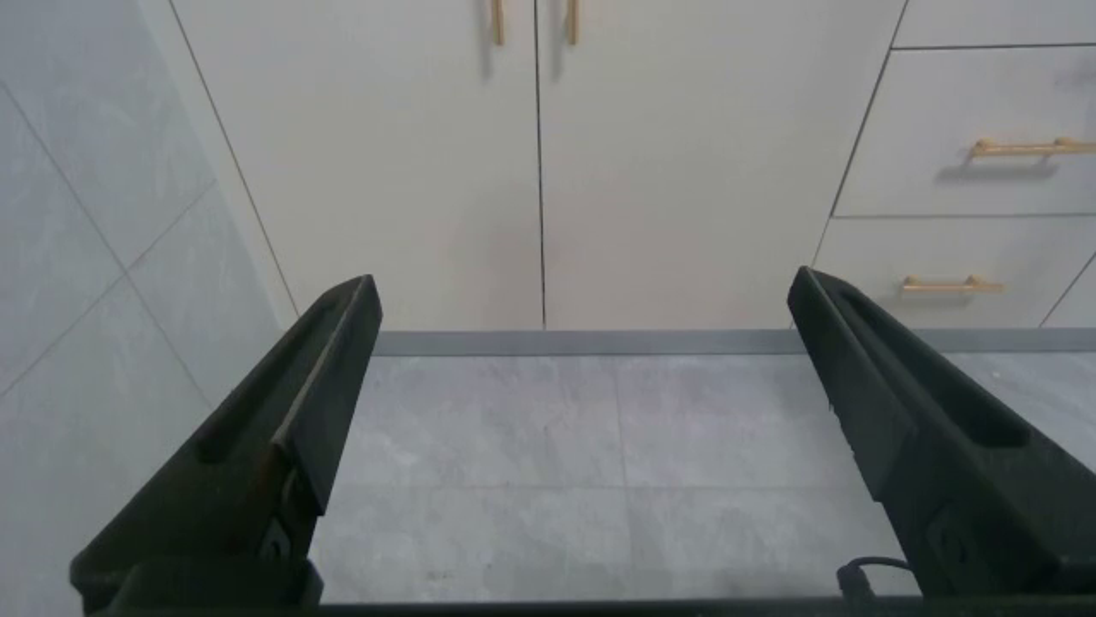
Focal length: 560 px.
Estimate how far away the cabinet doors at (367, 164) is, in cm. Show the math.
Real size ≈ 40.0 cm
Endpoints: (240, 164), (536, 164)
Size in pixels = 536 - 240 = 296 px
Distance = focal length * real size / size in pixels = 560 * 40.0 / 296 = 75.7 cm
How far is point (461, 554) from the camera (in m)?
0.762
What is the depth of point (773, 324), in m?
0.948
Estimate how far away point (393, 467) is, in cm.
86.7
